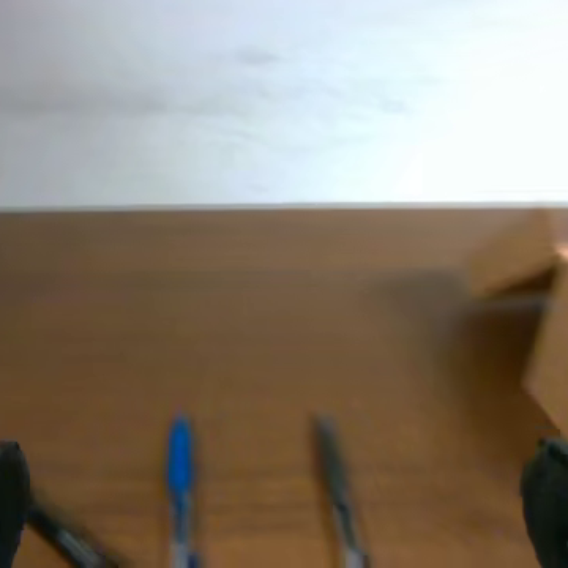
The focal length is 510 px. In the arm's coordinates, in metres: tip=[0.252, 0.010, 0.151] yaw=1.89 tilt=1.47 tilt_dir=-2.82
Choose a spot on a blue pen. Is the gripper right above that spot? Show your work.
Blue pen: at (179, 459)
Spot straight below the gripper: below the picture
Gap right in the picture ≈ -0.062 m
Gap up in the picture ≈ 0.130 m
Picture right, in the arm's axes = (cos(yaw), sin(yaw)) = (cos(1.89), sin(1.89)) = (-0.314, 0.949)
Picture up, in the arm's axes = (-sin(yaw), cos(yaw)) = (-0.949, -0.314)
Move = gap right × picture right + gap up × picture up = -0.062 × (-0.314, 0.949) + 0.130 × (-0.949, -0.314) = (-0.104, -0.100) m
Target = tip + move = (0.252, 0.010) + (-0.104, -0.100) = (0.148, -0.090) m
Length of the move = √((-0.104)² + (-0.100)²) = 0.144 m
Lined up (within 0.02 m)? 0.144 ≥ 0.02, so no
